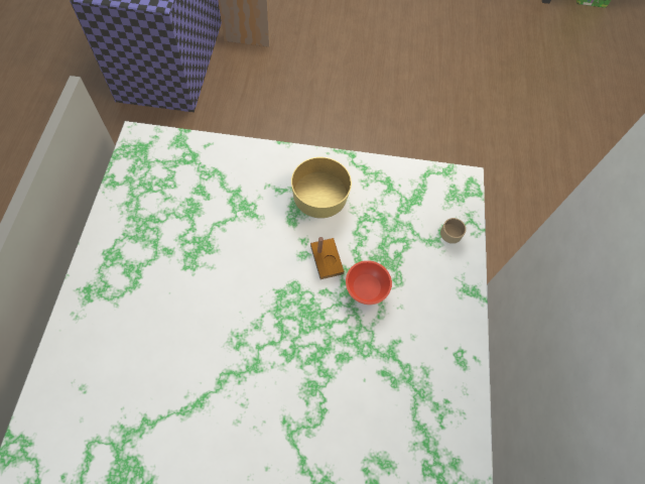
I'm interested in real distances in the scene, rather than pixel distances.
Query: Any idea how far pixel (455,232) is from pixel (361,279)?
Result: 210 mm
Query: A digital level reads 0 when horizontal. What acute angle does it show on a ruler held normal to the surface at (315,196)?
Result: 90 degrees
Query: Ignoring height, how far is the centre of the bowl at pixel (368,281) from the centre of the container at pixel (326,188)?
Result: 211 mm
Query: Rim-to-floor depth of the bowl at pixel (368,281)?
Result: 24 mm
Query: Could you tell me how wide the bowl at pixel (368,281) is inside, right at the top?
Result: 74 mm
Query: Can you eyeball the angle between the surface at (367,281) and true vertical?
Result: 90 degrees
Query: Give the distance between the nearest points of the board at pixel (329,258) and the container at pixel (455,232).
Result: 202 mm
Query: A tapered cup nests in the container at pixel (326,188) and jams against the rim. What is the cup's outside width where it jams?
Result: 110 mm
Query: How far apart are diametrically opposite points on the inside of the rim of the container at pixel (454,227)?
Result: 38 mm
